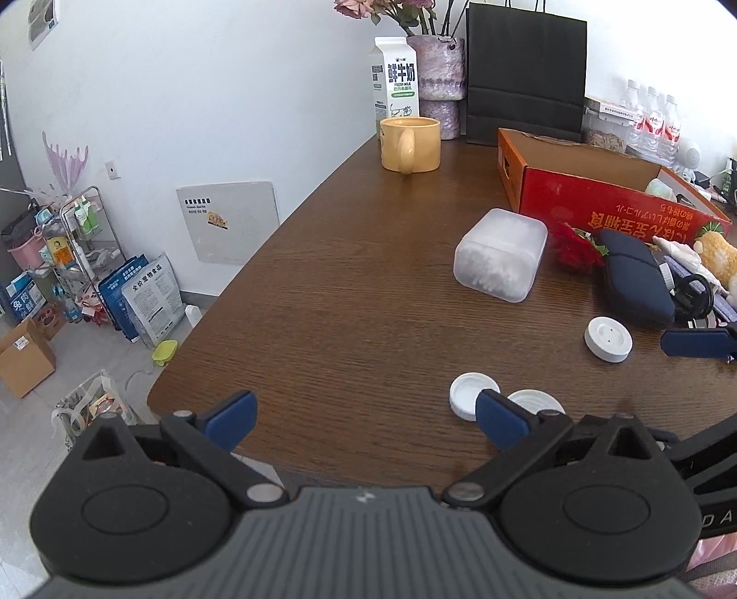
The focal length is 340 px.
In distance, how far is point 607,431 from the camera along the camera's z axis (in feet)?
0.24

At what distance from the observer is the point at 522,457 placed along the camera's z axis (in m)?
0.07

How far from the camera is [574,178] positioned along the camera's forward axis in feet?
0.97

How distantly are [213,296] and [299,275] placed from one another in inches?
48.84

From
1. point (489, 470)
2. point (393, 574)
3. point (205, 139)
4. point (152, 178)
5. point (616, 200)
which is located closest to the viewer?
point (393, 574)

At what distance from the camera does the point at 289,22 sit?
64.5 centimetres

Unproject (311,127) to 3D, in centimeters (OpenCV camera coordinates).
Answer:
(-15.0, -49.2, 83.9)

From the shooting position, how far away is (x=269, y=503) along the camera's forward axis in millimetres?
56

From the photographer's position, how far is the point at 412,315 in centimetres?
25.6

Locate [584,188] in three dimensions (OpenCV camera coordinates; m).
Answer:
(0.233, -0.128, 0.299)

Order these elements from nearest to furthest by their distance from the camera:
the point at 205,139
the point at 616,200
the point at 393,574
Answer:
the point at 393,574 → the point at 616,200 → the point at 205,139

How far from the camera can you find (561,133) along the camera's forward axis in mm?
579

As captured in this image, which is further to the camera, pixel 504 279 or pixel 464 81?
pixel 464 81

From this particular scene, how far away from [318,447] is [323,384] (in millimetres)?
45

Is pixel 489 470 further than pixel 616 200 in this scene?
No

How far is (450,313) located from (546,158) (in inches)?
16.30

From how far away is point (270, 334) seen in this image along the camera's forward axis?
0.821ft

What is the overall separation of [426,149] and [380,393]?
409 mm

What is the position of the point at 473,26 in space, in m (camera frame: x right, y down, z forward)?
(0.214, -0.566, 0.496)

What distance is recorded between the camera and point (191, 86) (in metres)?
0.81

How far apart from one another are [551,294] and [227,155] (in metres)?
1.02

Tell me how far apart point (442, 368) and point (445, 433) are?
0.157ft

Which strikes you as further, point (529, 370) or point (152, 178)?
point (152, 178)
